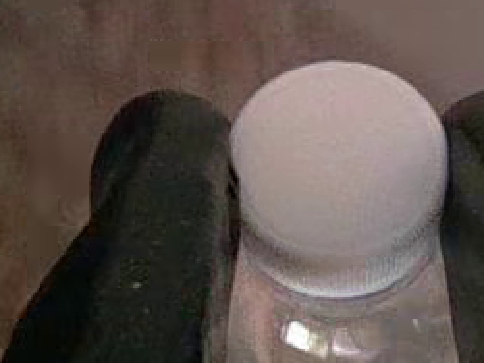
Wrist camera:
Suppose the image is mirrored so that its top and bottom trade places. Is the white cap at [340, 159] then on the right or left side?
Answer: right
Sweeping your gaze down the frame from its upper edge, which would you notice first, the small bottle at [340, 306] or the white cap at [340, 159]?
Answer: the white cap
